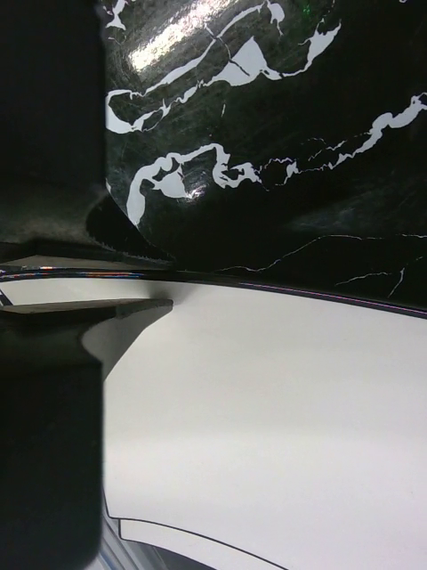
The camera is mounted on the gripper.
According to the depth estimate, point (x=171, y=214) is 18.4 cm from the camera.
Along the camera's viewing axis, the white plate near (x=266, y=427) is 17.4 cm out.
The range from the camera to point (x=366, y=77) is 12.5 cm.
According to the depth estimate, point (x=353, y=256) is 15.4 cm from the camera.
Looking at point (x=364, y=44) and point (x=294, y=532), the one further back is point (x=294, y=532).
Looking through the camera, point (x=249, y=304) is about 15.4 cm away.
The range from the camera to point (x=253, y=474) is 19.0 cm.
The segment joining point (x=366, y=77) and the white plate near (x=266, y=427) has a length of 15.7 cm.
